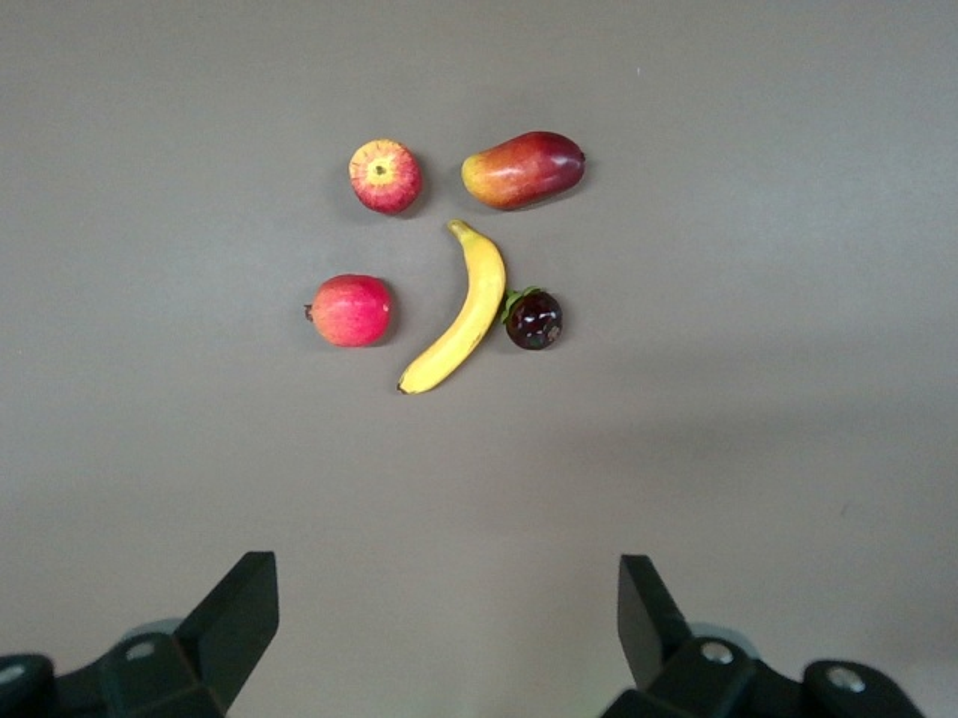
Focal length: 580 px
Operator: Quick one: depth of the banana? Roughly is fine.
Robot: 60 cm
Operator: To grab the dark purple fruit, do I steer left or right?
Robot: right
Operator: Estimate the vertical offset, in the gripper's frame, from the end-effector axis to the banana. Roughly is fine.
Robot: up: 4 cm
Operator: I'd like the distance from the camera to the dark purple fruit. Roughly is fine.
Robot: 58 cm
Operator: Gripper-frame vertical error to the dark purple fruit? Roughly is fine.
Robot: up: 8 cm
